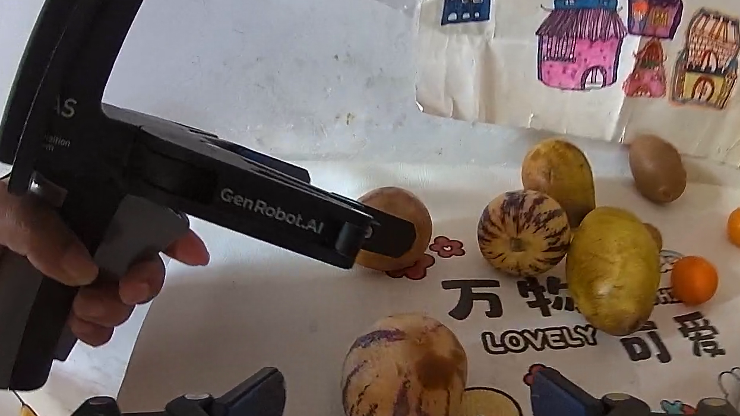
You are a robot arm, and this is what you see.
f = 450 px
Prompt: Someone faces the lens and wants the yellow fruit located at x=523, y=231. Starting from the kiwi located at x=658, y=172, which way should they reach, their right or left?
Response: Right

Prompt: In Hebrew reading order, which of the yellow fruit located at x=523, y=231 or the kiwi located at x=658, y=172 would be read last?
Response: The yellow fruit

